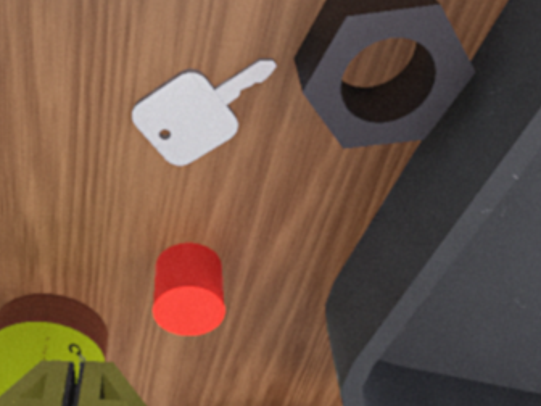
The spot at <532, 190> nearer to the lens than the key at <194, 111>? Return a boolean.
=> false
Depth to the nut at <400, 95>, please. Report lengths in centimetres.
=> 19.7
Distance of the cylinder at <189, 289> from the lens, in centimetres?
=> 22.0
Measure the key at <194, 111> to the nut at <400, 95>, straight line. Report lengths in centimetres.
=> 5.9
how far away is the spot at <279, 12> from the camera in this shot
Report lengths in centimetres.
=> 18.9
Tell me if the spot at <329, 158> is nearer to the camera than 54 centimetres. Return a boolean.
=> true
